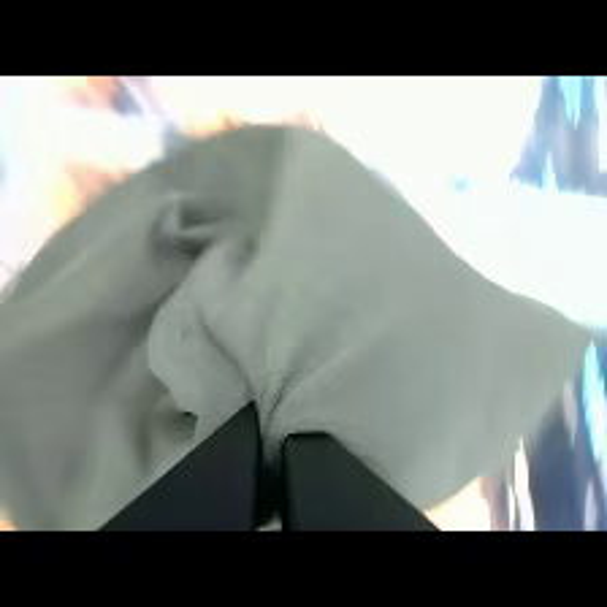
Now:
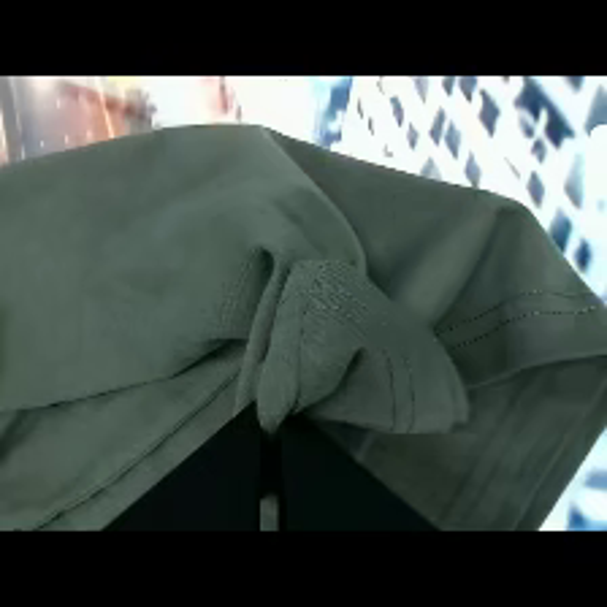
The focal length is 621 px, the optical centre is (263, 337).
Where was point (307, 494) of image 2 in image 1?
on the gripper
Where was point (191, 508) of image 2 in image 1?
on the gripper
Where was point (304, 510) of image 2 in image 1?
on the gripper
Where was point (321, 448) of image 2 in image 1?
on the gripper
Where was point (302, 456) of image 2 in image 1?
on the gripper
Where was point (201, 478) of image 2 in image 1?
on the gripper
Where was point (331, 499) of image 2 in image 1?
on the gripper
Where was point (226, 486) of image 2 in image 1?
on the gripper
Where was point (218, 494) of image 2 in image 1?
on the gripper
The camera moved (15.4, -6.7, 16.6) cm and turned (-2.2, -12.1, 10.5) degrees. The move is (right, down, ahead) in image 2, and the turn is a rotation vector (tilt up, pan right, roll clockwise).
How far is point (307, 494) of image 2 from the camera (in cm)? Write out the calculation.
Same point in image 1: it moves with the camera, so can't triangulate
Depth ≈ 13.5 cm
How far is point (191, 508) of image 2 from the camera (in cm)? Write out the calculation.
Same point in image 1: it moves with the camera, so can't triangulate
Depth ≈ 12.9 cm
